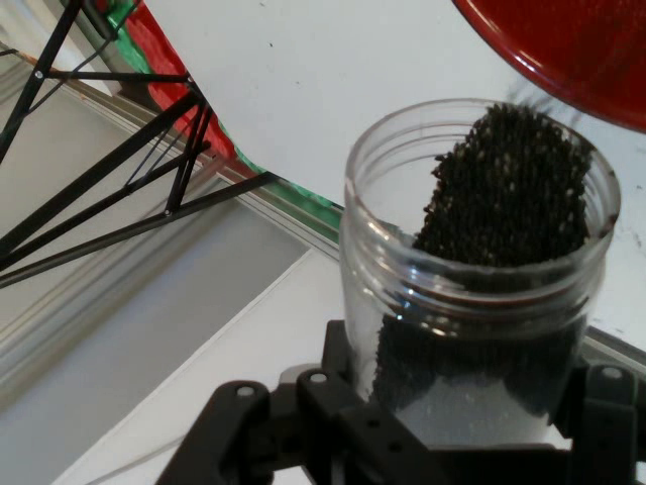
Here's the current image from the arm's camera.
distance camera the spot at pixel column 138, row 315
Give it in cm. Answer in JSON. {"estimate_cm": 98.3}
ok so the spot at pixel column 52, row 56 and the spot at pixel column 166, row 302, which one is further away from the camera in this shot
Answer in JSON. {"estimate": "spot at pixel column 166, row 302"}
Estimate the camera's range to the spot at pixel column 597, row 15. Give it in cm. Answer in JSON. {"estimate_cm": 19.9}
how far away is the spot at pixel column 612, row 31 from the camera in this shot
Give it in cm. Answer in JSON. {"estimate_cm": 19.6}
